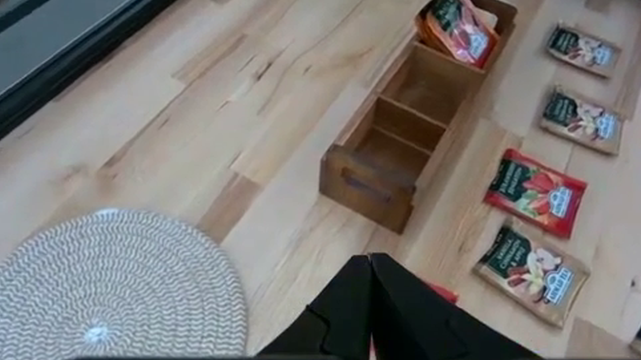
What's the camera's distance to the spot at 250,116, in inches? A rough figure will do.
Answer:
16in
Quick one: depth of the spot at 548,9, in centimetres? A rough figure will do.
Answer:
51cm
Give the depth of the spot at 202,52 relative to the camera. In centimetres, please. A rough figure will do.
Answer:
45cm
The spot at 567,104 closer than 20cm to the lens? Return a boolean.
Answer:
false
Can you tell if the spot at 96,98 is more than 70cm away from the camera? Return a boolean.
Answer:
false
